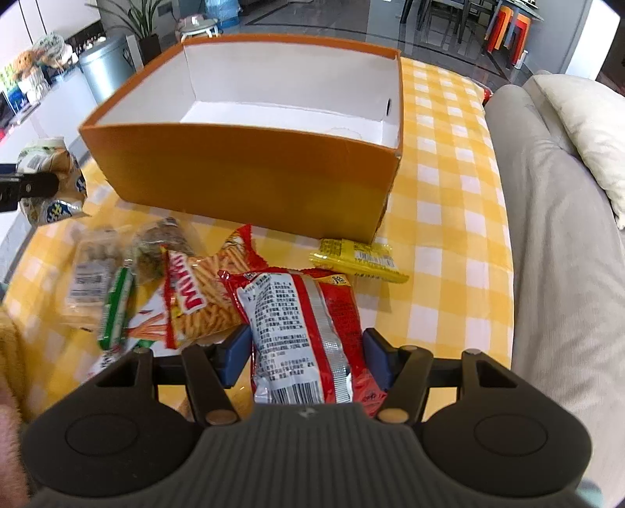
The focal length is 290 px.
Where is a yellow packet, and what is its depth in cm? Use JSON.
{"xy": [358, 259], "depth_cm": 23.2}
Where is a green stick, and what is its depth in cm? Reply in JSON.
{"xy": [115, 308], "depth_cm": 20.6}
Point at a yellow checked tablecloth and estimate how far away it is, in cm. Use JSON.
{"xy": [449, 203], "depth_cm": 29.6}
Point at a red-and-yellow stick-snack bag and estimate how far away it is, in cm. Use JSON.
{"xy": [203, 289], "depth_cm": 19.9}
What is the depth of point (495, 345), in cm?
22.2
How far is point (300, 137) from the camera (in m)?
0.173
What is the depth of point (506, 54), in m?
1.623
